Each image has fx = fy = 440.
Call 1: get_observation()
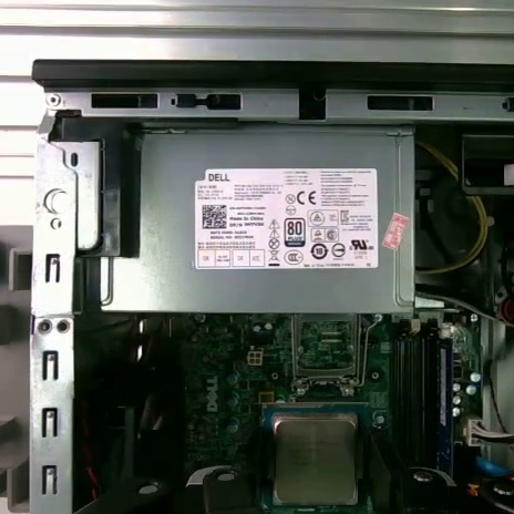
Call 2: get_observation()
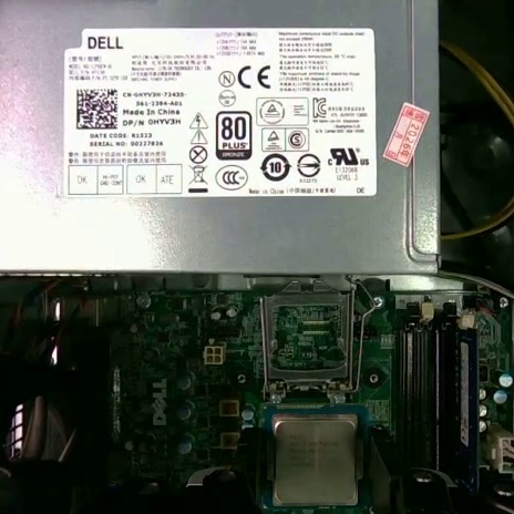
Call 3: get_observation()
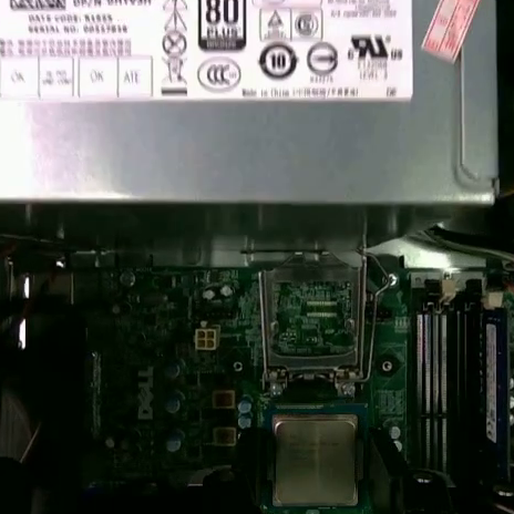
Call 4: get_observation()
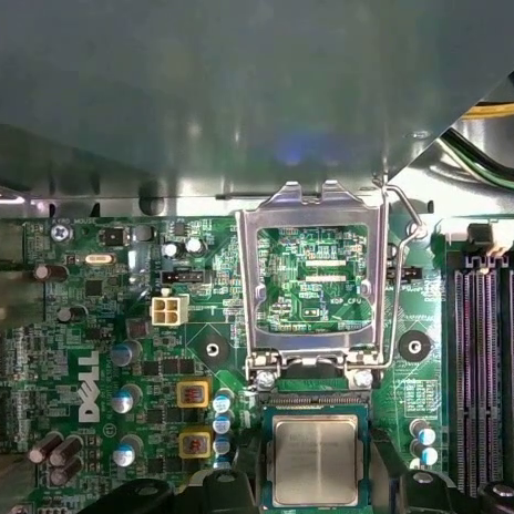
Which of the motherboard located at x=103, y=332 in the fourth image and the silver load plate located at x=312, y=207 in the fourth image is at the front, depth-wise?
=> silver load plate
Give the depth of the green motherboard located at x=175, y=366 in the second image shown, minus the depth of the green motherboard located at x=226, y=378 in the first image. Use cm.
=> -6.9
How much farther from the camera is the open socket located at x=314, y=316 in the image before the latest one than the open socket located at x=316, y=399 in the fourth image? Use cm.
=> 6.4
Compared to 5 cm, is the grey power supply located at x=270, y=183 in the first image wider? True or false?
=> true
